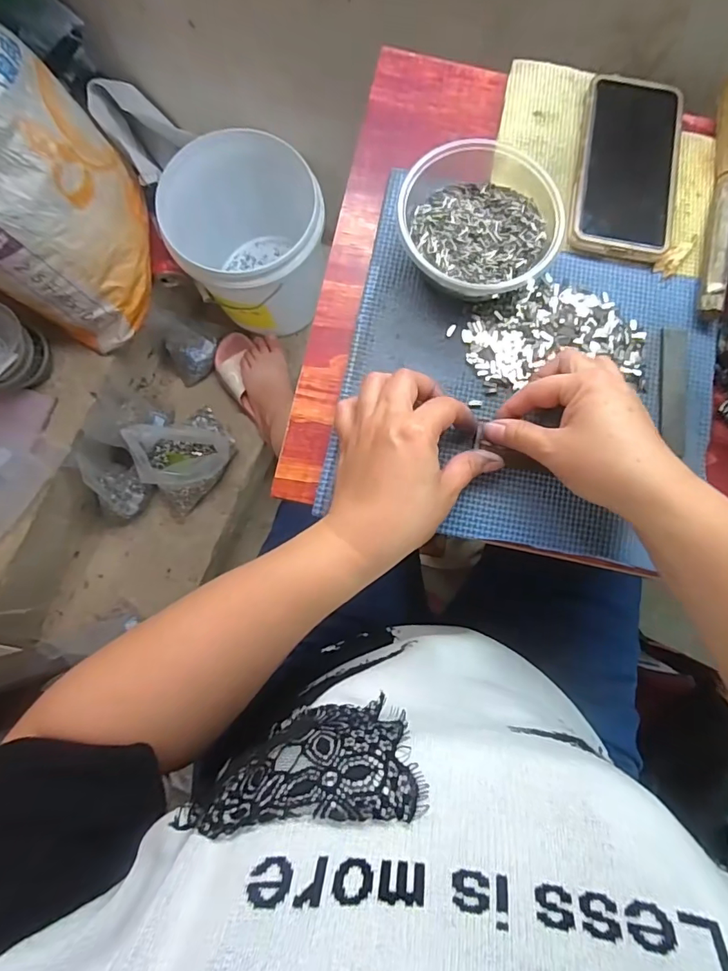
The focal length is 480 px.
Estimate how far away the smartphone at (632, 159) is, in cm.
38.4
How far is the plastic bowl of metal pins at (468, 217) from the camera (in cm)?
35.1
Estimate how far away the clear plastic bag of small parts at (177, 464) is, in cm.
90.8
